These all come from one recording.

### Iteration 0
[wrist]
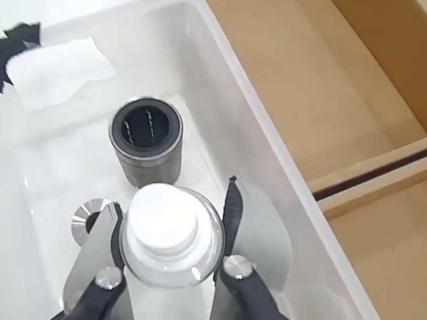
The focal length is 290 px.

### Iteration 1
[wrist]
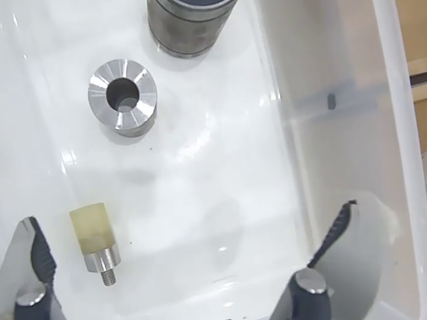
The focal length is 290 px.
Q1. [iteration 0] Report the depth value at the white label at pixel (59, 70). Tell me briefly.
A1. Depth: 22.1 centimeters.

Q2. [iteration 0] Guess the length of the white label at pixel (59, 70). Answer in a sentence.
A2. My estimate is 7.4 centimeters.

